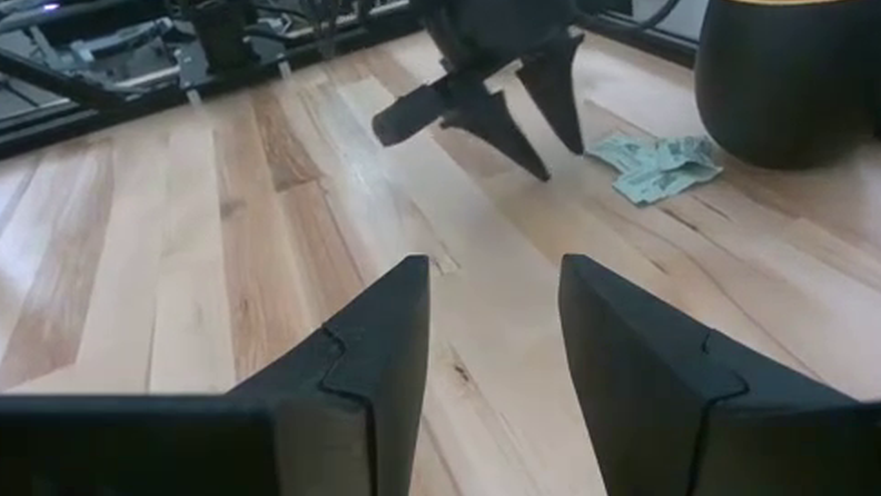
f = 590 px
- How far must the end effector travel sideways and vertically to aim directly at the dark cup? I need it in millimetres. Reply in plain English.
- Needs 175 mm to the right and 5 mm up to point at the dark cup.
- How much farther forward along the gripper's pointing direction is the dark cup than the fingertips? I need it in millimetres. Tell me briefly.
- Around 210 mm forward.
